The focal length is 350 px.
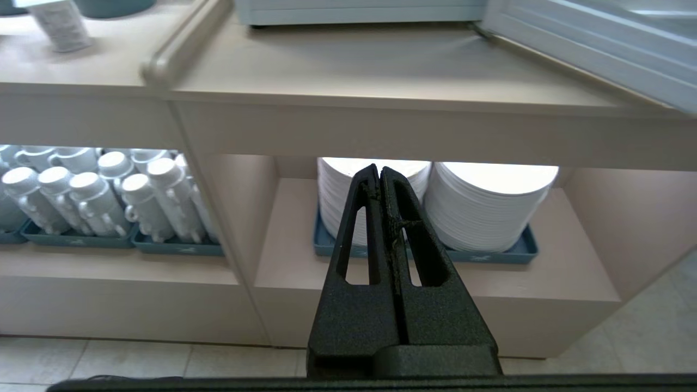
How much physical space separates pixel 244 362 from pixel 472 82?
1011 millimetres

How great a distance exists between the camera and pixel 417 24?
55.8 cm

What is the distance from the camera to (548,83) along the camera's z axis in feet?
1.459

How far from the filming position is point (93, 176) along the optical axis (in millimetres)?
779

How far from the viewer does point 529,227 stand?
868 mm

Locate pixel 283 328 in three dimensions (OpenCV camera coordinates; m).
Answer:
(-0.180, 0.356, 0.973)

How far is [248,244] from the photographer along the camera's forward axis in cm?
75.6

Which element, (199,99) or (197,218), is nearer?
(199,99)

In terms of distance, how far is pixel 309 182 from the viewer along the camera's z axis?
1.007 m

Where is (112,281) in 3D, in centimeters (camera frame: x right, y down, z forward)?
(-54.6, 19.4, 81.9)

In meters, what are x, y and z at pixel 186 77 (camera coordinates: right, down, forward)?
(-0.202, -0.148, 0.440)

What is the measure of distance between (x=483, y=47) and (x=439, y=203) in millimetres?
371

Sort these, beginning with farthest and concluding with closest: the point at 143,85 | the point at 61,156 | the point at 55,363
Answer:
the point at 55,363 → the point at 61,156 → the point at 143,85

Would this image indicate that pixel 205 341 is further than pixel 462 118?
Yes

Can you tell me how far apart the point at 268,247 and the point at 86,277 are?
1.363 ft

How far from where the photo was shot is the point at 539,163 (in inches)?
19.18

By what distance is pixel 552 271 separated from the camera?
84.4 centimetres

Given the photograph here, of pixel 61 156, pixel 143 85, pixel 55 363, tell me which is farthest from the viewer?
pixel 55 363

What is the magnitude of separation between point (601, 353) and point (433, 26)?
3.746 feet

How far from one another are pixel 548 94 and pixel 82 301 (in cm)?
110.1

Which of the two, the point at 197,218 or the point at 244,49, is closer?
the point at 244,49

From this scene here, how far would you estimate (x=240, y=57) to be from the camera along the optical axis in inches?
18.82

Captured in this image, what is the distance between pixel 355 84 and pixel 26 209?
827mm
